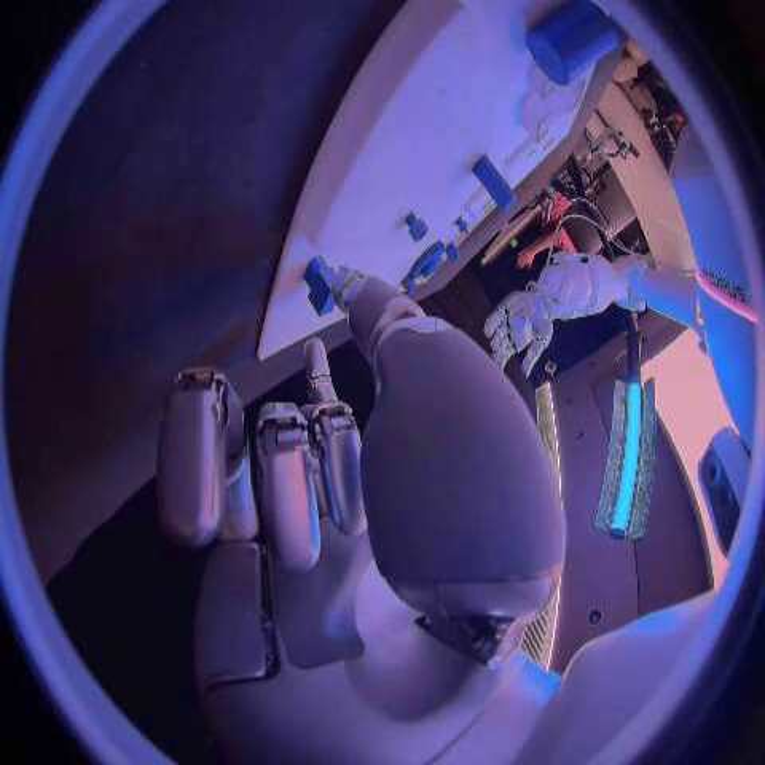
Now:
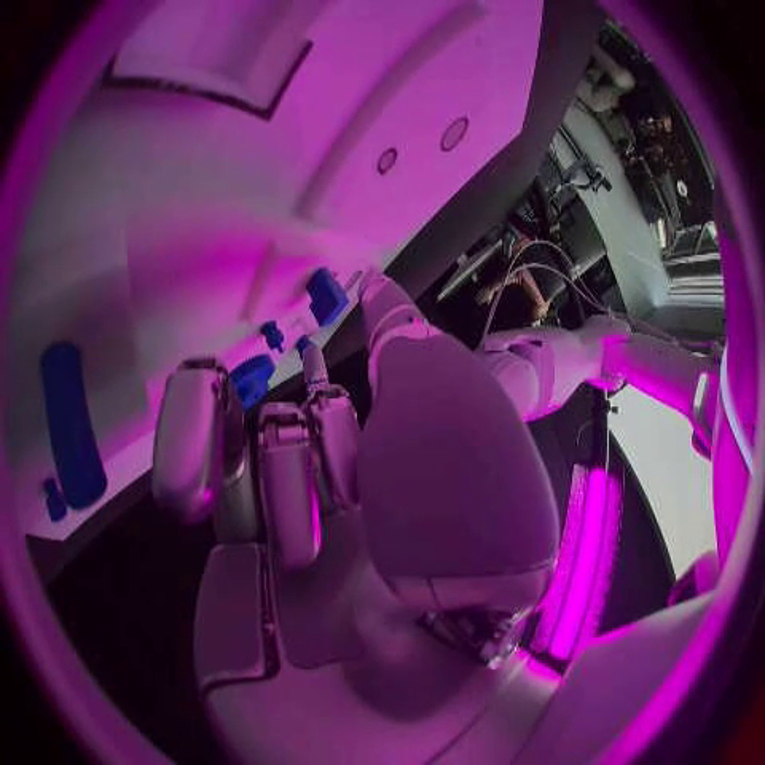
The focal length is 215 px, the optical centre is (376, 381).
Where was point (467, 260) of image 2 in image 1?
[509, 226]
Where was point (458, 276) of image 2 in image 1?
[500, 241]
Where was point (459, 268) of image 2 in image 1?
[502, 234]
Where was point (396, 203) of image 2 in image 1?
[520, 169]
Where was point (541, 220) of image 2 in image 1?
[576, 185]
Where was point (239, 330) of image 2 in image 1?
[457, 213]
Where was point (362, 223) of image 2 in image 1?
[509, 176]
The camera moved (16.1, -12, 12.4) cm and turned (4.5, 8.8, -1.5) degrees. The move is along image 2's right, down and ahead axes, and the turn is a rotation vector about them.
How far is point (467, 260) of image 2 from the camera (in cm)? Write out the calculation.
Same point in image 1: (509, 226)
Lens distortion: too large to triangulate
Estimated depth ~ 136.1 cm
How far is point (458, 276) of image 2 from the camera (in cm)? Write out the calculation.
Same point in image 1: (500, 241)
Lens distortion: too large to triangulate
Estimated depth ~ 148.1 cm
